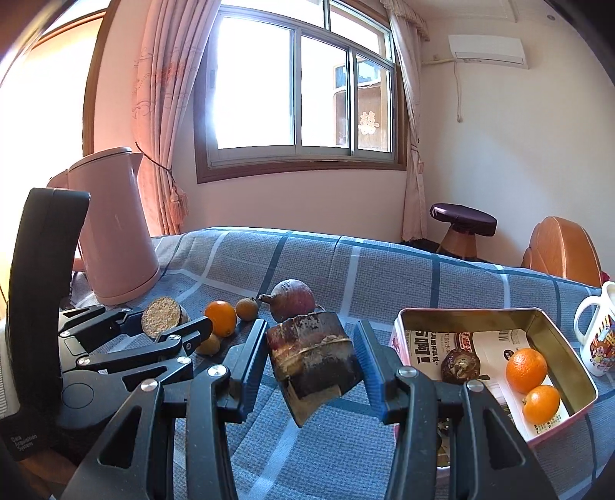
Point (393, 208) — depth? The camera is 2.06 meters from point (393, 208).
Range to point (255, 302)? The camera is 0.26 meters from point (255, 302).
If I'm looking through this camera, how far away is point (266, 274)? I'd estimate 0.31 meters.
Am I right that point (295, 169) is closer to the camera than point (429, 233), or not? yes
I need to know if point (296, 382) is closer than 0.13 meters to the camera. yes
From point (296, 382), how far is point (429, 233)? About 2.53 meters apart.
